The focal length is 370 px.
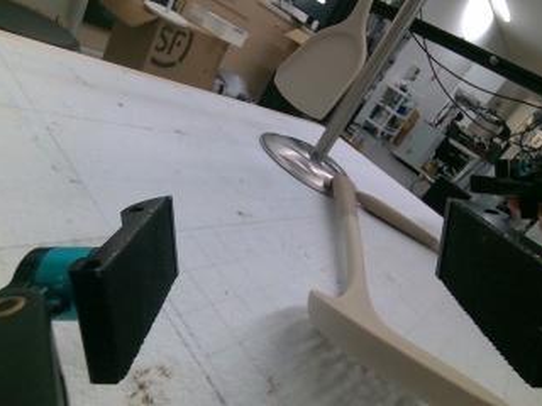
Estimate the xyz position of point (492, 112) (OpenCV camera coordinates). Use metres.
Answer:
(2.377, -0.975, 3.911)

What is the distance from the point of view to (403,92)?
460.2 centimetres

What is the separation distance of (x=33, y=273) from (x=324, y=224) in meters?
0.294

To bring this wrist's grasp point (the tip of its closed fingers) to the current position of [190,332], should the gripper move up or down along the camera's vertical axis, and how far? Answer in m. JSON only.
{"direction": "down", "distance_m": 0.051}

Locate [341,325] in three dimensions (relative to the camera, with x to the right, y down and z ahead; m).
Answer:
(0.030, 0.053, 0.159)

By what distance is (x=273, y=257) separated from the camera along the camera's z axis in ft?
0.828

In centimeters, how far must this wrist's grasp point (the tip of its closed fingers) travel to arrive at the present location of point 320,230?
22.0

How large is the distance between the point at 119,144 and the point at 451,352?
0.290 metres

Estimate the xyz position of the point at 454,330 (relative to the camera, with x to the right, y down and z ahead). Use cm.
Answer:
(15.3, 10.6, 30.3)

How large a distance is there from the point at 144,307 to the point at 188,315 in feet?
0.342

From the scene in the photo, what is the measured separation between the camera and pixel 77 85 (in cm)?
31.3

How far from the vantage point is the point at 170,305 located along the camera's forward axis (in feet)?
0.566

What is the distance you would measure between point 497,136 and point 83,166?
4055 millimetres

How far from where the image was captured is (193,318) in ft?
0.567

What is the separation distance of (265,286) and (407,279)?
0.177m

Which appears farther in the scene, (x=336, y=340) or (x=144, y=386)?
(x=336, y=340)

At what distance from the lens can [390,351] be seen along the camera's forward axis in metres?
0.149

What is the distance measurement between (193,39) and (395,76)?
3.483 meters

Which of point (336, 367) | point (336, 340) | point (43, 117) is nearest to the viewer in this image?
point (336, 340)

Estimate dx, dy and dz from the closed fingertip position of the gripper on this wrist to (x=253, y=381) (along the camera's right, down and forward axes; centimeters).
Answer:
(-1.8, 7.1, 4.7)

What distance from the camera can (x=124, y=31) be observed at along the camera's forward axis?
1.713 metres

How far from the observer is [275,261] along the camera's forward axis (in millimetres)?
249

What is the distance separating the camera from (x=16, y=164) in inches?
7.68

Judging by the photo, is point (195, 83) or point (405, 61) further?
point (405, 61)

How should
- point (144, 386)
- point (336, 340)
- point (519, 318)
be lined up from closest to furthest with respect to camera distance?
point (519, 318)
point (144, 386)
point (336, 340)

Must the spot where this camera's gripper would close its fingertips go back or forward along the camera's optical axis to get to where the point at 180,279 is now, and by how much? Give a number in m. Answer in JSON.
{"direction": "forward", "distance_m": 0.075}

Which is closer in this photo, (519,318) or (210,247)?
(519,318)
